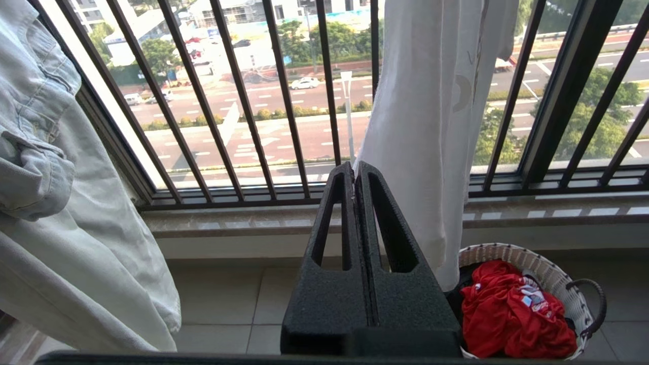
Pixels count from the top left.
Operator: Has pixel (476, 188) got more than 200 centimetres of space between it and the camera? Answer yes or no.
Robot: no
